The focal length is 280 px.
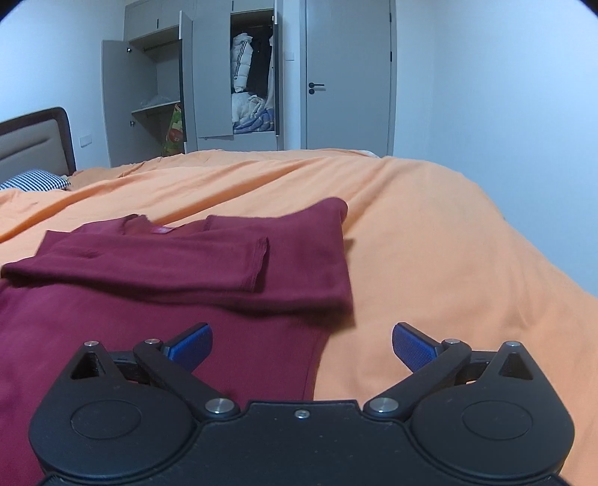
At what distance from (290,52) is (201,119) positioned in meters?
1.086

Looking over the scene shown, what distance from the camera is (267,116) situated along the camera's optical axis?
2401 mm

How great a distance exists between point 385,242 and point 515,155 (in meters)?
1.497

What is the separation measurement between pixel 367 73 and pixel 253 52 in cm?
114.3

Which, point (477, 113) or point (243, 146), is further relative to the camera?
point (243, 146)

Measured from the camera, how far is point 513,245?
0.873 feet

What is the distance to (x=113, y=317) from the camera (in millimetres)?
182

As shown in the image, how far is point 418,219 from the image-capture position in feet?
1.105

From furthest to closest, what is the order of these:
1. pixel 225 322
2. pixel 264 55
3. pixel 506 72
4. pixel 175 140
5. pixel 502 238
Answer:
pixel 175 140
pixel 264 55
pixel 506 72
pixel 502 238
pixel 225 322

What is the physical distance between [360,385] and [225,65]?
2851mm

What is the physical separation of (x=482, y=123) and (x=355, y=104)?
1.251 m

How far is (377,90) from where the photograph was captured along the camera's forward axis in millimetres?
2215

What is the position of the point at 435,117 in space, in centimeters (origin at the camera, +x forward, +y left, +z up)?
(211.1, -121.6, 129.1)

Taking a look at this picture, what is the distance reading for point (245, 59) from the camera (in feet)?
7.249

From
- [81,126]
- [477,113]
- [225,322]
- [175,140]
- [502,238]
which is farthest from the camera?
[175,140]

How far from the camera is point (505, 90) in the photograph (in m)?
1.081

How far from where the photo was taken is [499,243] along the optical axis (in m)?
0.270

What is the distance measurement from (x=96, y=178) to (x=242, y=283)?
1625 millimetres

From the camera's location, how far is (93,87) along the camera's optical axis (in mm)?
1711

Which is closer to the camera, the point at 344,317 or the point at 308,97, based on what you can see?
the point at 344,317

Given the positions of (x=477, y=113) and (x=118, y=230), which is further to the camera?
(x=477, y=113)

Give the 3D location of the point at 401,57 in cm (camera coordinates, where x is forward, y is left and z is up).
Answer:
(201.1, -92.7, 190.0)

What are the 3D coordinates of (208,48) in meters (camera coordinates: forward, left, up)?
(2.017, 0.914, 2.031)
